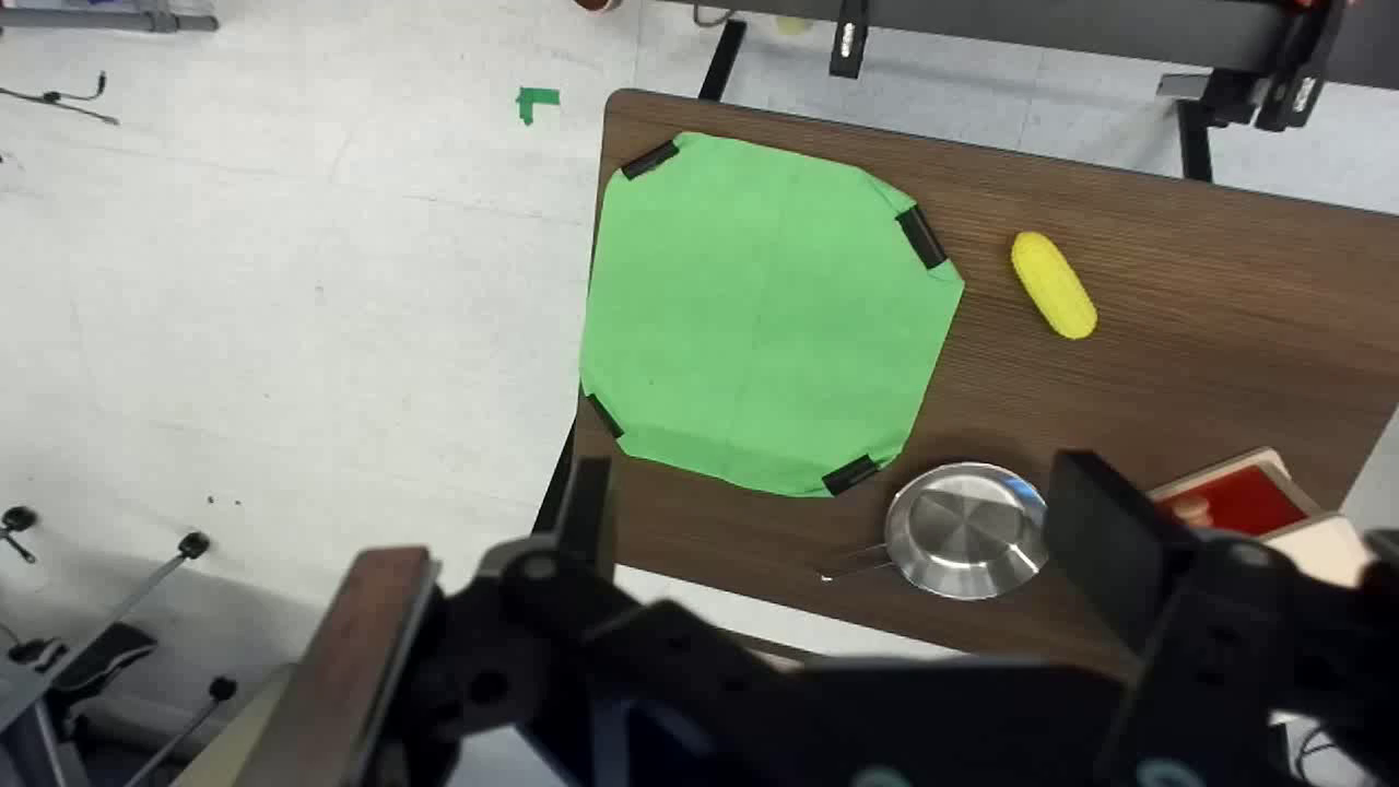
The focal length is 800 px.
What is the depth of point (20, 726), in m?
1.689
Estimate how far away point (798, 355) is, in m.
0.667
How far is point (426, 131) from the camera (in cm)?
140.3
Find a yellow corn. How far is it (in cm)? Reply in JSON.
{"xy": [1053, 284], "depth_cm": 57.4}
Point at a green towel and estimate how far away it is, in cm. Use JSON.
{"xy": [765, 318], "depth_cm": 66.2}
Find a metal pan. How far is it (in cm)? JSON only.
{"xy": [966, 529], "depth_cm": 68.4}
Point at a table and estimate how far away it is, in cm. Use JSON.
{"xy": [1234, 350], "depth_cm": 59.2}
